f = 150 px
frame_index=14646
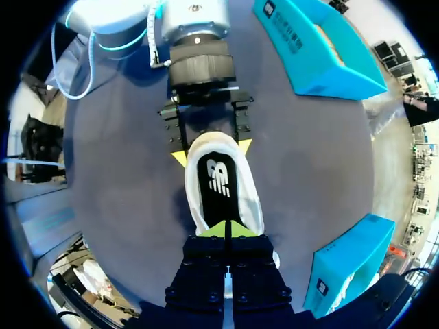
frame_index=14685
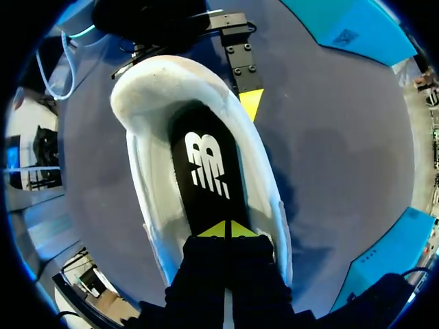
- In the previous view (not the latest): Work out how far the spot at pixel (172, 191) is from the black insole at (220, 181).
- 10.0 centimetres
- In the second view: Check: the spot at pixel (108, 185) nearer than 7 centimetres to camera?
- No
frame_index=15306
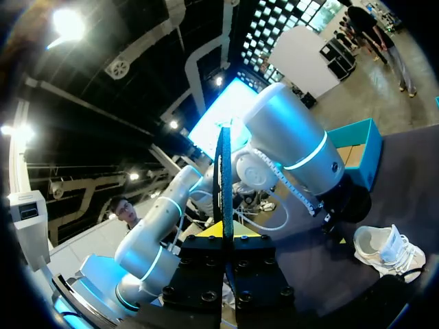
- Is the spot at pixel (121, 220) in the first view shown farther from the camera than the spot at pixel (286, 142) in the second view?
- Yes
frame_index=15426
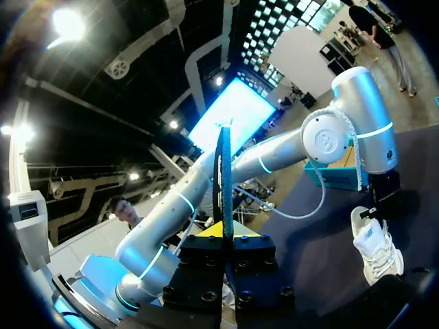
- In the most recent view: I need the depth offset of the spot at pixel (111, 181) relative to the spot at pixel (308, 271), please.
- 441.3 centimetres
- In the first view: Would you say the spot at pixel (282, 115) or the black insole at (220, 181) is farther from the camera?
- The spot at pixel (282, 115)
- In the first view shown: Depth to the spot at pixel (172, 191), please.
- 24.8 centimetres
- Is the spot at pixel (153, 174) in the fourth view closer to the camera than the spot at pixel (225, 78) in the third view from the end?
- No
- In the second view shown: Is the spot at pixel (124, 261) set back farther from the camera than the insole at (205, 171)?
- Yes
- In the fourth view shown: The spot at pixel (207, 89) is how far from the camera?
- 604.0 centimetres
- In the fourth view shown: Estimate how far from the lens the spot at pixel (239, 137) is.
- 176.0 centimetres
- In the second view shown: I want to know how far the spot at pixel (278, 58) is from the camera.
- 13.9 centimetres
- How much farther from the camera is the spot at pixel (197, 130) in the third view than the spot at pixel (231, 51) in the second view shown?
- 174.2 centimetres
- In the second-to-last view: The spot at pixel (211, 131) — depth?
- 180.1 centimetres
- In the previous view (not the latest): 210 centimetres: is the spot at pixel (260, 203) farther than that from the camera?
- Yes
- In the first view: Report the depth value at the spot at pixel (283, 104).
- 26.5 centimetres
